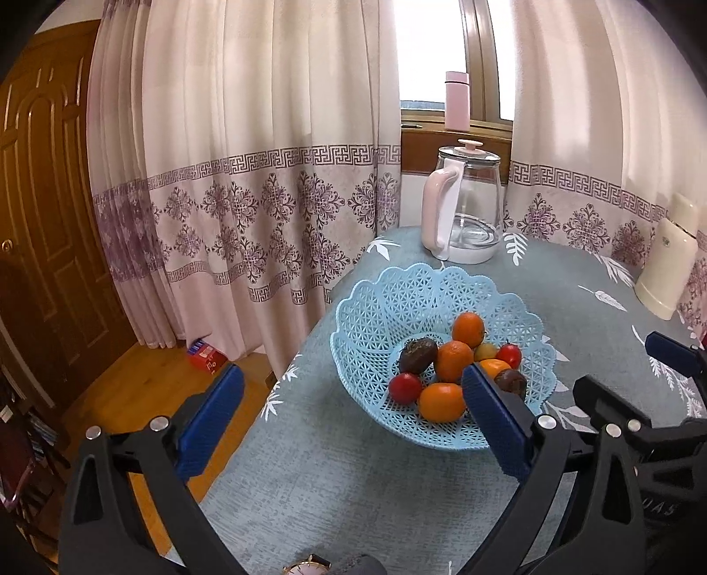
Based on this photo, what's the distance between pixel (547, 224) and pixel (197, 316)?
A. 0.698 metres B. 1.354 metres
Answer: B
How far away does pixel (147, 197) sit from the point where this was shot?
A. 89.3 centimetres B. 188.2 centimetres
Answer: A
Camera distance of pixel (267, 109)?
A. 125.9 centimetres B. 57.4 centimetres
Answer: B
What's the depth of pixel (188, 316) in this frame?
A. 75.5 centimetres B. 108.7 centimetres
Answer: B
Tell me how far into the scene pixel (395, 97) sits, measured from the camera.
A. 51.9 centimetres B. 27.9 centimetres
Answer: A
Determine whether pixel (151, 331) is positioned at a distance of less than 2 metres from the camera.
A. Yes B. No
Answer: A
